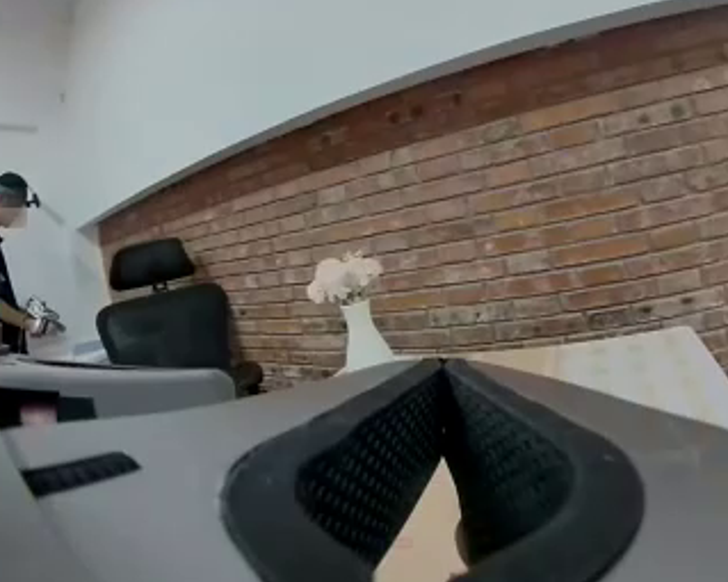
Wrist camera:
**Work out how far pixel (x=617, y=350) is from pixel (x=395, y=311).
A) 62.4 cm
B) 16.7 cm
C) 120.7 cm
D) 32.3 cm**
A

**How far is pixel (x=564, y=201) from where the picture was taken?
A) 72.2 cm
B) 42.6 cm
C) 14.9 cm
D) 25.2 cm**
A

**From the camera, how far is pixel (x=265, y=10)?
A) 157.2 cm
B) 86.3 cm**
B

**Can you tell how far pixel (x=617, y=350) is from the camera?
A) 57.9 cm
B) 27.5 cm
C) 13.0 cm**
A

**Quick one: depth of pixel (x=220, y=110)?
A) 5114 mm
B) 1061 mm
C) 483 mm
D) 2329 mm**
B

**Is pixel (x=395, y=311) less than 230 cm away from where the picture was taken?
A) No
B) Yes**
B

